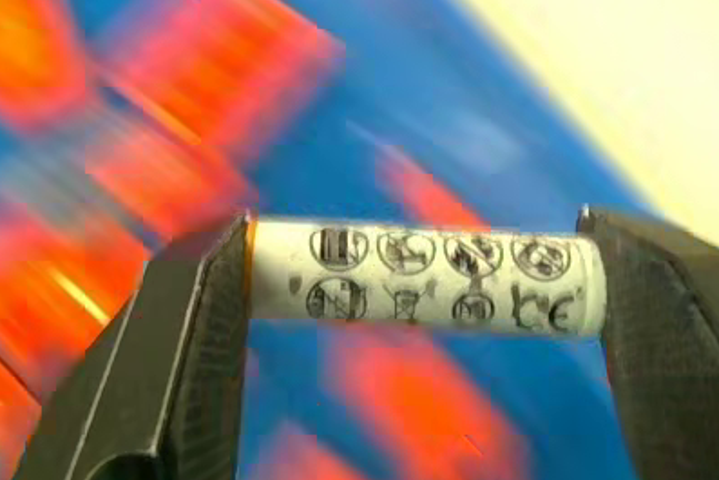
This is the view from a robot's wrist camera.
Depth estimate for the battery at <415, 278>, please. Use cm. 9.2 centimetres
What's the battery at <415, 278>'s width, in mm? 13 millimetres
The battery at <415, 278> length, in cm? 4.6 centimetres
